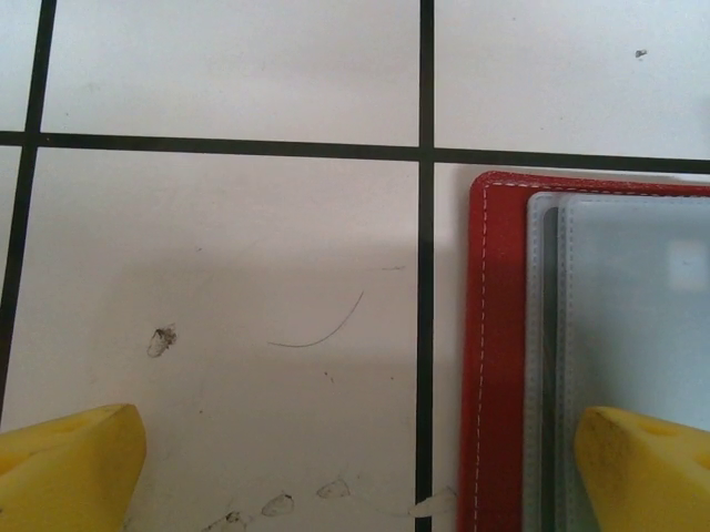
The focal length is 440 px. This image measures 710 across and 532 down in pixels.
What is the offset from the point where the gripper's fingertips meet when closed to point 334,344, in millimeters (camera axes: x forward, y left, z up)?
(11, 6, 16)

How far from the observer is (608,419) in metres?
0.08

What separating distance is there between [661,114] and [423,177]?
0.07 meters

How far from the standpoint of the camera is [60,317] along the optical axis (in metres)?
0.10

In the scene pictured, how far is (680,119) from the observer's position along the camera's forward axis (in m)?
0.12

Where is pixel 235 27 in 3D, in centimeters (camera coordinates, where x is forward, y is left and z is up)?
(11.5, 3.1, 6.4)

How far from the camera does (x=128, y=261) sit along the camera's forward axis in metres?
0.11

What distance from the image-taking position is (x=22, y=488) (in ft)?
0.20

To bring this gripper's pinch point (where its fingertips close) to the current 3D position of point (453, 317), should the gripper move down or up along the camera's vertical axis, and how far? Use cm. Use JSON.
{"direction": "up", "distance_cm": 2.2}

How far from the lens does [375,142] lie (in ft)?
0.37

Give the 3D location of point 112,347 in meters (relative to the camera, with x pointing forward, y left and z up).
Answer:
(0.103, 0.057, -0.019)

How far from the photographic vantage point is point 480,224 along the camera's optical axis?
0.350 feet

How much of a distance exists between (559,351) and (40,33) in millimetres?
151

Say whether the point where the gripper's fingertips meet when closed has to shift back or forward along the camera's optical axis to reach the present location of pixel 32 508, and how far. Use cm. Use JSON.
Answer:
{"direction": "back", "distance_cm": 3.0}

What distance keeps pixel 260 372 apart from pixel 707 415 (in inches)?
4.07

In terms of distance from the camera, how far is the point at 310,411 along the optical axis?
0.337 ft

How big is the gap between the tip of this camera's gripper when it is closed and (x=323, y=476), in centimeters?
1.7

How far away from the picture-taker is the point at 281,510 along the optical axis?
10.0 centimetres

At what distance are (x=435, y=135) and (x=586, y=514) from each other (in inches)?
3.72

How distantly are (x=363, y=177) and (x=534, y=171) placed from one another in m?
0.04

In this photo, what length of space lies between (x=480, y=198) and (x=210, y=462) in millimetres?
90

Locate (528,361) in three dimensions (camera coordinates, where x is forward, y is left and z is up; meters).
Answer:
(0.100, -0.040, -0.021)
